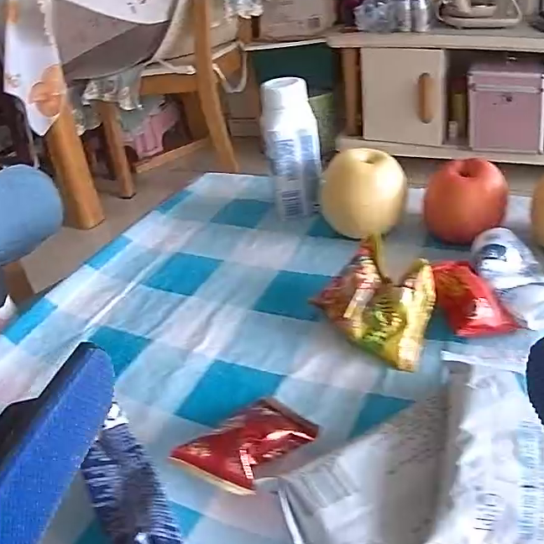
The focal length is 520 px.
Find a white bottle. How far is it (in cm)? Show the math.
Position in the image: (286, 115)
Edges: (281, 78), (304, 216)
Apparent span = √((304 − 281)² + (216 − 78)²) = 140 px
Real span ≈ 13.6 cm
Distance from the camera = focal length × real span / apparent span = 520 × 13.6 / 140 = 50.5 cm
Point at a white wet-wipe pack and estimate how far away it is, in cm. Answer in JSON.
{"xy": [510, 505], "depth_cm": 19.3}
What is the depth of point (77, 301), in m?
0.414
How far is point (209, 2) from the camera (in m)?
1.311
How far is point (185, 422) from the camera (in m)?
0.294
